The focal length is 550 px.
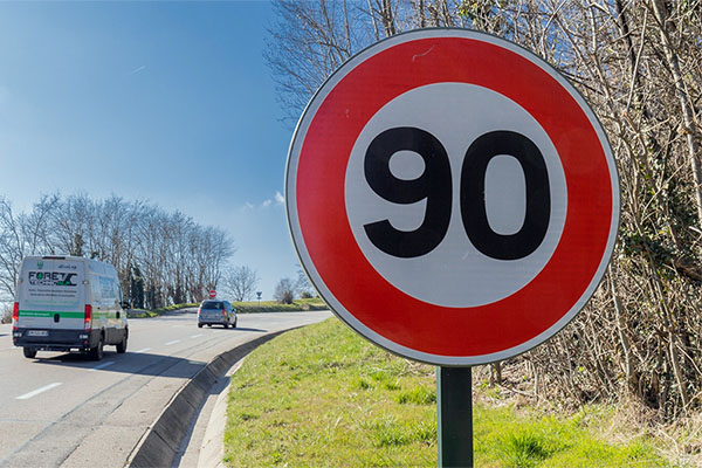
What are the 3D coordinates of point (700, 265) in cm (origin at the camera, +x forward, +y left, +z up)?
(411, -261, -23)

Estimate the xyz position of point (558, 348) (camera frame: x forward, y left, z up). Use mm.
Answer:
(5363, -2030, -1115)

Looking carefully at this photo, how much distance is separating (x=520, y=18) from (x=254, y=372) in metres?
7.73

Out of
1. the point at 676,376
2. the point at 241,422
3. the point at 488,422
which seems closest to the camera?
the point at 676,376

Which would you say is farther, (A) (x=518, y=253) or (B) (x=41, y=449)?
(B) (x=41, y=449)

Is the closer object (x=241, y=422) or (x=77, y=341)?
(x=241, y=422)

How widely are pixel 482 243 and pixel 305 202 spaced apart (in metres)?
0.44

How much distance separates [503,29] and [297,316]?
4803 cm

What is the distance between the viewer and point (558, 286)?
135 centimetres

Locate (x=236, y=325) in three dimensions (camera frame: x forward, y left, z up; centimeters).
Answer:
(3506, 729, -587)

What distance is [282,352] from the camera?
13297 millimetres

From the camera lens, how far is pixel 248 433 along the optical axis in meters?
5.47

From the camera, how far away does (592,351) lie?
5.13m

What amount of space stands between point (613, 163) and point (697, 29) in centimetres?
362

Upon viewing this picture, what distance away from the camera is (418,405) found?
589cm

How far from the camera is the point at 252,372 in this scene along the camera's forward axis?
10523mm

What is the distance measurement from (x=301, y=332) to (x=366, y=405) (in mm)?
16472

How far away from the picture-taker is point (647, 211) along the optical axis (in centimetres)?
448

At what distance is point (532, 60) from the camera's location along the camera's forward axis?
1.44m

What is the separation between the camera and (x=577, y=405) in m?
5.20

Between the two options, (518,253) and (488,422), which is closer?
(518,253)

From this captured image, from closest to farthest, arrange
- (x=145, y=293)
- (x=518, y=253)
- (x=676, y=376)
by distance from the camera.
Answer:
(x=518, y=253), (x=676, y=376), (x=145, y=293)

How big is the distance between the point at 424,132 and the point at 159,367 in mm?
12680
